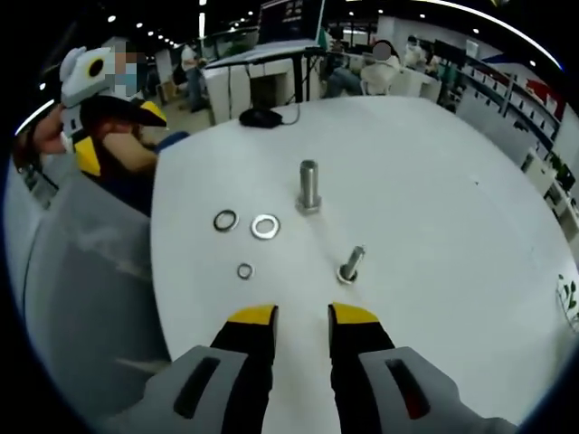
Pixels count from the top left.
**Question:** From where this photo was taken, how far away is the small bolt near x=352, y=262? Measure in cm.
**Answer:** 15.4 centimetres

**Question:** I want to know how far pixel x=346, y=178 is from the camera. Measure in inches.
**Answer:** 11.0 inches

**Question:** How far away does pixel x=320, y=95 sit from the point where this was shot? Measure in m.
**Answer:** 1.891 metres

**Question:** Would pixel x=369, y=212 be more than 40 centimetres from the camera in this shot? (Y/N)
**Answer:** N

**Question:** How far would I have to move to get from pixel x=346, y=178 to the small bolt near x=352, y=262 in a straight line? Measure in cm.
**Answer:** 16.2 centimetres

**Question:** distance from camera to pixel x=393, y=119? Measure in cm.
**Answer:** 43.8 centimetres

